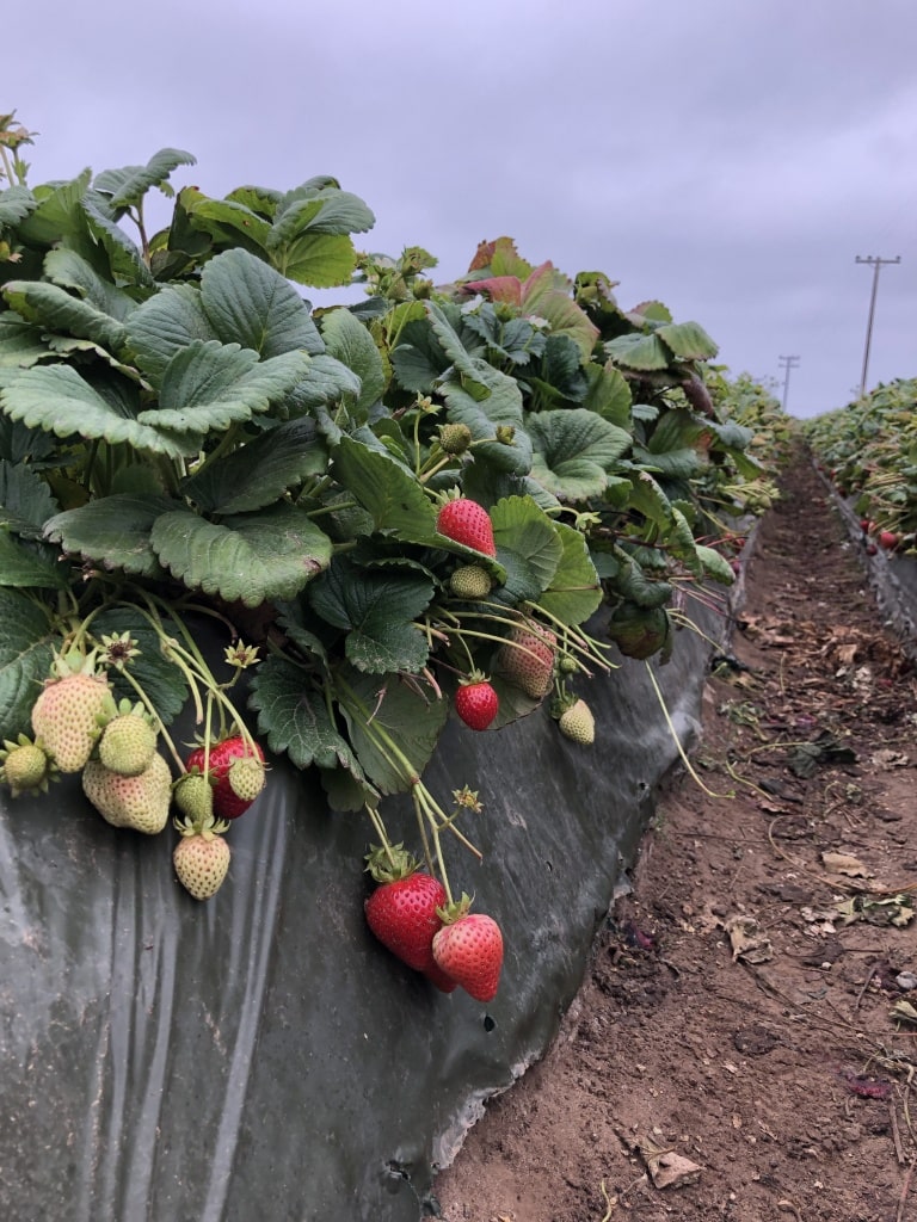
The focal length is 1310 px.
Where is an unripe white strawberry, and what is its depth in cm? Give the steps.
Location: (71, 710)
Edge pixels: (61, 771), (80, 653)
Size in the image = √((80 - 61)² + (771 - 653)²) = 120 px
Physical size ≈ 3.7 cm
Distance = focal length × physical size / size in the image = 1310 × 3.7 / 120 = 40.4 cm
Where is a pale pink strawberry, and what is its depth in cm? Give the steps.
Location: (131, 795)
Edge pixels: (82, 782), (168, 804)
Size in the image = √((168 - 82)² + (804 - 782)²) = 89 px
Physical size ≈ 2.8 cm
Distance = focal length × physical size / size in the image = 1310 × 2.8 / 89 = 41.2 cm
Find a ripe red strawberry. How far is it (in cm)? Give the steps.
Location: (406, 911)
Edge pixels: (382, 849), (444, 991)
Size in the image = √((444 - 382)² + (991 - 849)²) = 155 px
Physical size ≈ 5.9 cm
Distance = focal length × physical size / size in the image = 1310 × 5.9 / 155 = 49.9 cm
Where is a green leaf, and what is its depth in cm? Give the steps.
Location: (244, 553)
Edge pixels: (153, 548), (330, 556)
Size in the image = √((330 - 153)² + (556 - 548)²) = 177 px
Physical size ≈ 6.2 cm
Distance = focal length × physical size / size in the image = 1310 × 6.2 / 177 = 45.9 cm
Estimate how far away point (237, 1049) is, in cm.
43.1
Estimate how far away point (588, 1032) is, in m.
0.659
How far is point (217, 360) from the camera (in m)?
0.459
